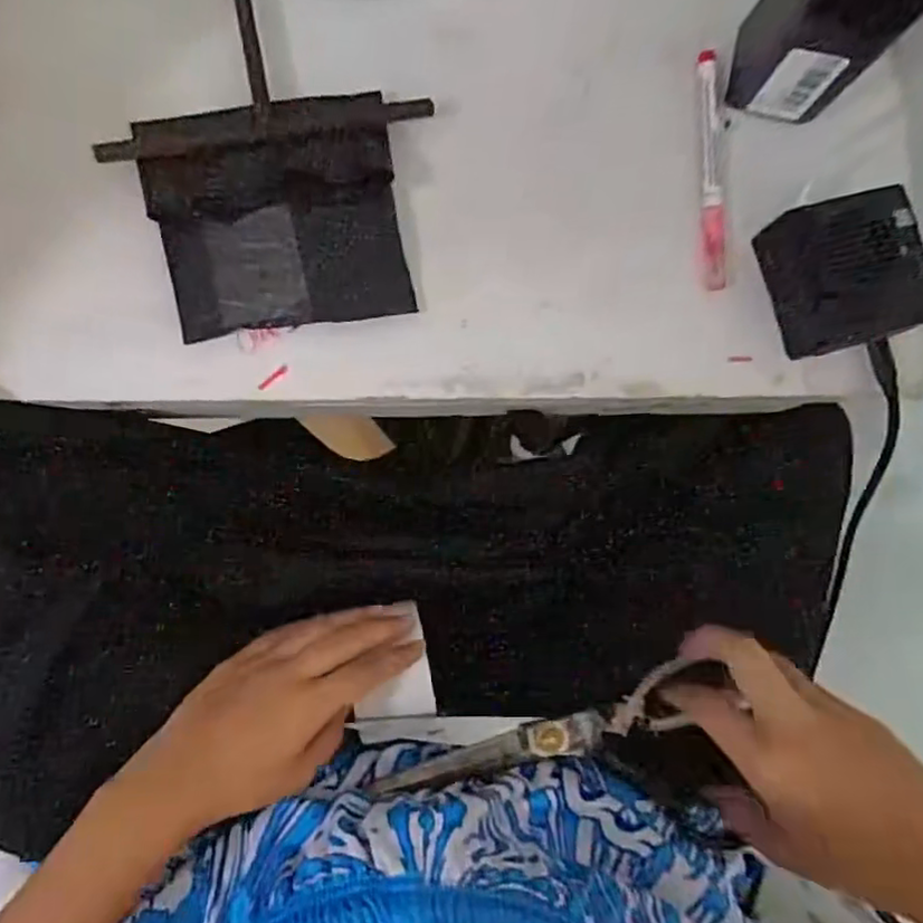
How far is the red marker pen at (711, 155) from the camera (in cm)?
40.5
